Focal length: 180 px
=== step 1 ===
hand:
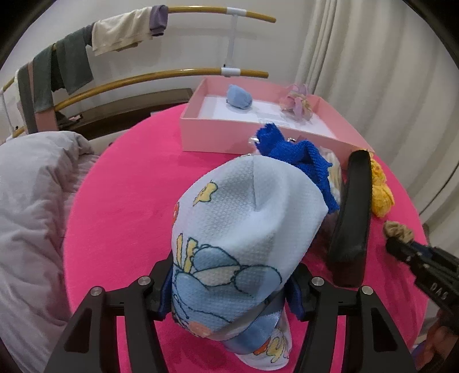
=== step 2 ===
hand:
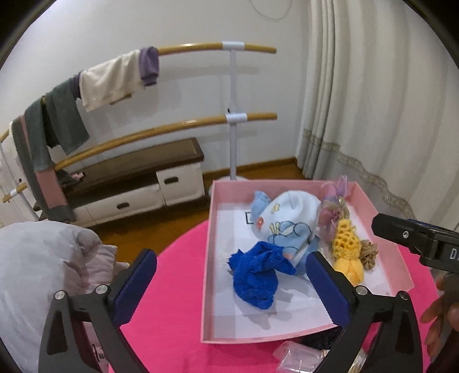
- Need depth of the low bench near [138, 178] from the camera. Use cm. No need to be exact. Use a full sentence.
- From where the picture was taken, the low bench near [138, 178] is about 102 cm away.
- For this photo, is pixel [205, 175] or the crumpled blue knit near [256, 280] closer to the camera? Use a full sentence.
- In the comparison between pixel [205, 175] and the crumpled blue knit near [256, 280], the closer to the camera is the crumpled blue knit near [256, 280].
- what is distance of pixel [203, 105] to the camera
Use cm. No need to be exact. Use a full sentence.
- From where the picture was taken, pixel [203, 105] is about 112 cm away.
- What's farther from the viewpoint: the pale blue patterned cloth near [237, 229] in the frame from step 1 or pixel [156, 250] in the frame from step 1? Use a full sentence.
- Out of the pale blue patterned cloth near [237, 229] in the frame from step 1 and pixel [156, 250] in the frame from step 1, the one further from the camera is pixel [156, 250] in the frame from step 1.
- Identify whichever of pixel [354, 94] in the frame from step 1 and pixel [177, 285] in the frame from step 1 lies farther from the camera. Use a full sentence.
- Between pixel [354, 94] in the frame from step 1 and pixel [177, 285] in the frame from step 1, the object deeper in the scene is pixel [354, 94] in the frame from step 1.
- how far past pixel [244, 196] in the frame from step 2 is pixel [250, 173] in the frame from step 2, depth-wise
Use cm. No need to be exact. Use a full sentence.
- From the camera, pixel [250, 173] in the frame from step 2 is more distant than pixel [244, 196] in the frame from step 2 by 135 cm.
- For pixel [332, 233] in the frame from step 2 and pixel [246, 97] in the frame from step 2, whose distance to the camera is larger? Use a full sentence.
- Of the two, pixel [332, 233] in the frame from step 2 and pixel [246, 97] in the frame from step 2, the farther is pixel [246, 97] in the frame from step 2.
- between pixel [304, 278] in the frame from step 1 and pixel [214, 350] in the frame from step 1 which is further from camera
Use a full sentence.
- Comparing pixel [304, 278] in the frame from step 1 with pixel [214, 350] in the frame from step 1, the object at greater depth is pixel [214, 350] in the frame from step 1.
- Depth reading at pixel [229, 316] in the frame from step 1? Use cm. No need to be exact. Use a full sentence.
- Relative to the camera, pixel [229, 316] in the frame from step 1 sits at a depth of 6 cm.
